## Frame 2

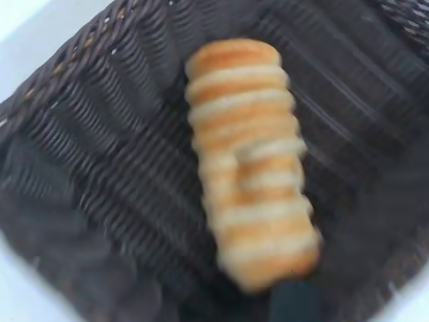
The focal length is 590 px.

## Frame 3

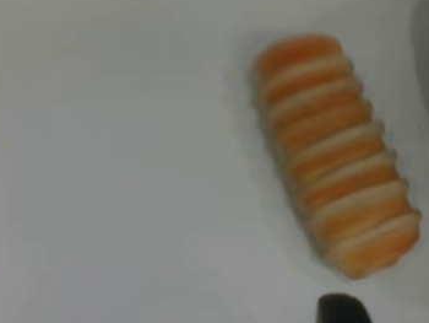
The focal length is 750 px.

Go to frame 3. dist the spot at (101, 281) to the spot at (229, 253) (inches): 3.0
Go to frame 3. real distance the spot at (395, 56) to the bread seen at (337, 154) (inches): 4.1
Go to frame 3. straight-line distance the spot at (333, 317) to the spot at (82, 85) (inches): 14.6
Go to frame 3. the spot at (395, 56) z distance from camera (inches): 19.4
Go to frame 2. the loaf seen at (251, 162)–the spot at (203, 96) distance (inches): 2.0
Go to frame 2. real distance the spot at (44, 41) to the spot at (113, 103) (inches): 3.5
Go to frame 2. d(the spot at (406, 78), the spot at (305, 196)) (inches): 4.4
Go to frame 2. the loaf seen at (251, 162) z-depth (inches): 13.1
